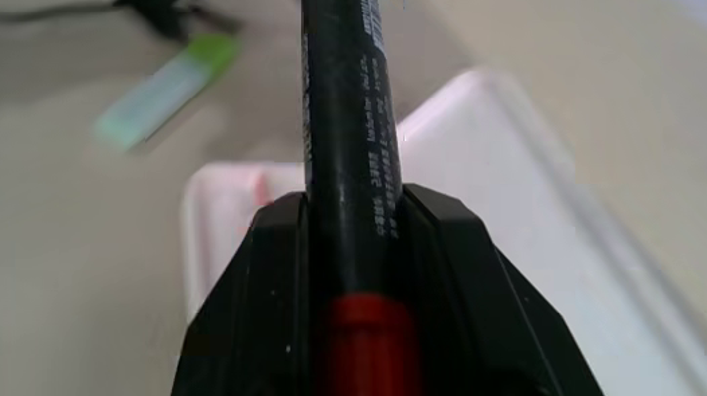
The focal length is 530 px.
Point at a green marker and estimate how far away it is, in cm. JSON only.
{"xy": [139, 114], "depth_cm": 29.8}
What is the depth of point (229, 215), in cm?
27.2
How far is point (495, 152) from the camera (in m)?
0.247
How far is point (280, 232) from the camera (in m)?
0.075
